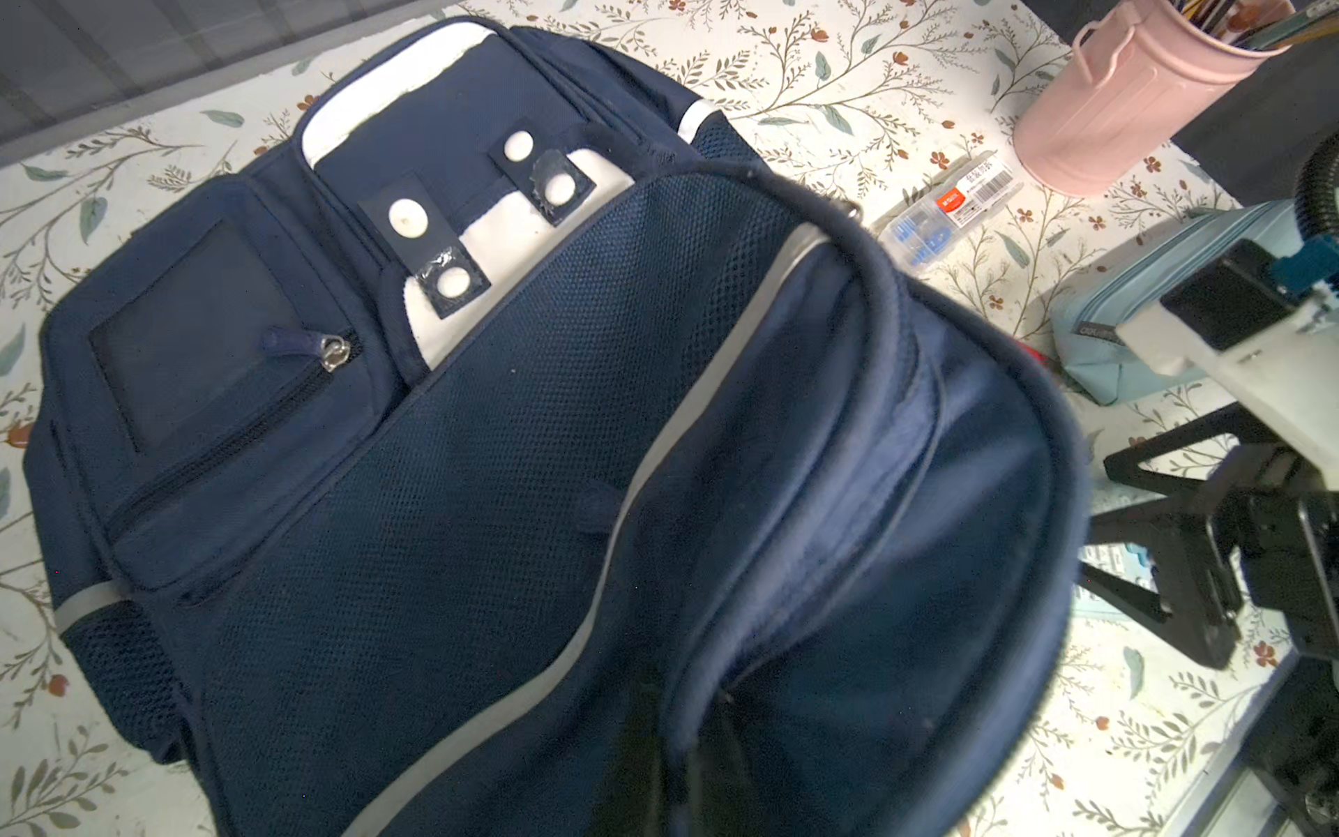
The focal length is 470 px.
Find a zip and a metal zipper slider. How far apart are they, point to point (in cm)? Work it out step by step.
Zip: at (332, 350), depth ≈ 20.0 cm
Metal zipper slider: at (286, 341), depth ≈ 20.0 cm
Offset across the image ≈ 2.0 cm
Depth offset = 20.0 − 20.0 = 0.0 cm
Straight-line distance = √(offset across the image² + depth offset²) = √(2.0² + 0.0²) = 2.0 cm
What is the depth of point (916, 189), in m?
0.375
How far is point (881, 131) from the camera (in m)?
0.389
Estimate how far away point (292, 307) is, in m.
0.208
